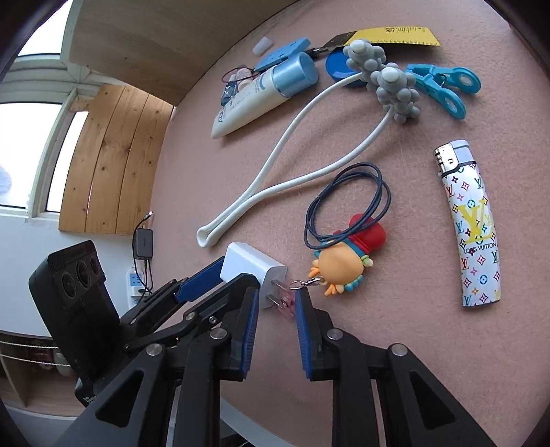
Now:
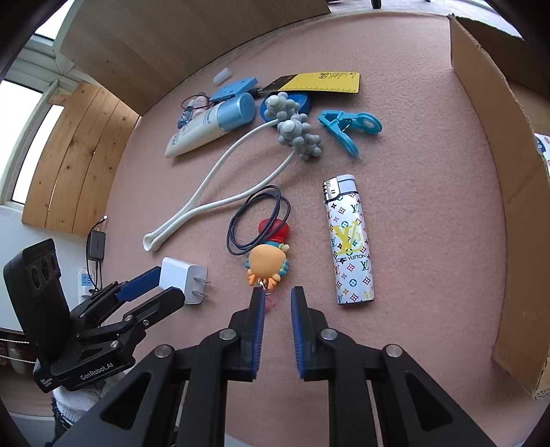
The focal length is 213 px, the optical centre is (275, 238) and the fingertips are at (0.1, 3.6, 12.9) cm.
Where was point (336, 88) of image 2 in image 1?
[414, 41]
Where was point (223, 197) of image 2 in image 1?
[298, 174]
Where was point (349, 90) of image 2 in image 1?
[430, 43]
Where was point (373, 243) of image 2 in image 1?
[496, 228]
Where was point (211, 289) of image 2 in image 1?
[291, 292]
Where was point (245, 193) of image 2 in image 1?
[330, 167]
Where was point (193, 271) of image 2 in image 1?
[270, 272]
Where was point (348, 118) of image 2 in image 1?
[441, 73]
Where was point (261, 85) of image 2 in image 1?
[317, 45]
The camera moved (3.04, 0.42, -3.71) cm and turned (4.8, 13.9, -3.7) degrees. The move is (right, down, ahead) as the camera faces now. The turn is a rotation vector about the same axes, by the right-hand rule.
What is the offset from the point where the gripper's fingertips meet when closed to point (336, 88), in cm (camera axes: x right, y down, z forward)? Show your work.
Same point in image 1: (414, 41)
Lens distortion: too large to triangulate
Estimated depth ≈ 13.8 cm
Right of the camera ≈ 4.9 cm
Down from the camera ≈ -12.4 cm
From the fingertips = (right, down, depth) - fingertips = (4.9, -12.4, 13.8) - (0.1, 3.6, 12.9) = (4.8, -16.0, 0.9) cm
Between the fingers? no
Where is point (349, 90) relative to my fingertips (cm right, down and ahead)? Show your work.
Same point in image 1: (430, 43)
Lens distortion: too large to triangulate
Estimated depth ≈ 13.2 cm
Right of the camera ≈ 5.9 cm
Down from the camera ≈ -11.8 cm
From the fingertips = (right, down, depth) - fingertips = (5.9, -11.8, 13.2) - (0.1, 3.6, 12.9) = (5.8, -15.4, 0.3) cm
Between the fingers? no
